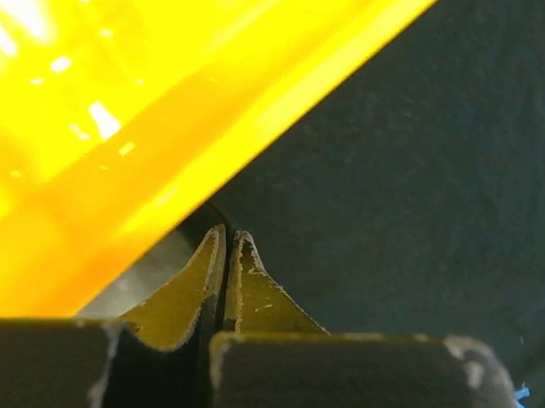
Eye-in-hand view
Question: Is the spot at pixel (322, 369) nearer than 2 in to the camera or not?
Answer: Yes

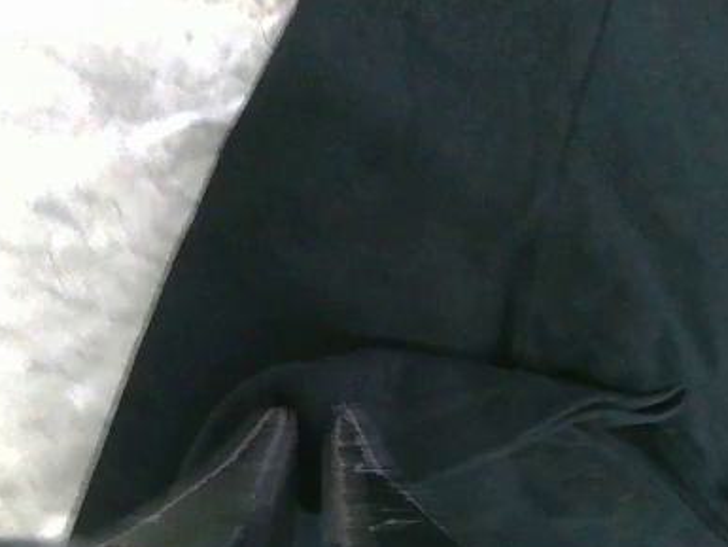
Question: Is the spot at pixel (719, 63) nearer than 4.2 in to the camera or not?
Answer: No

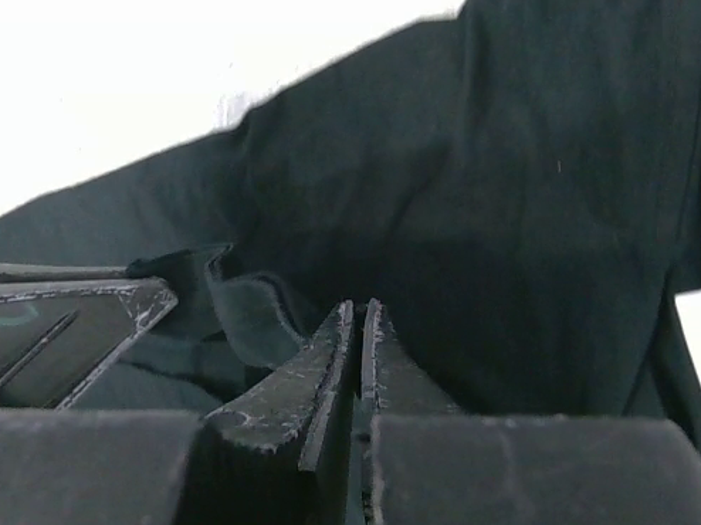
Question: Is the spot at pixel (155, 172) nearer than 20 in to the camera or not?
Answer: Yes

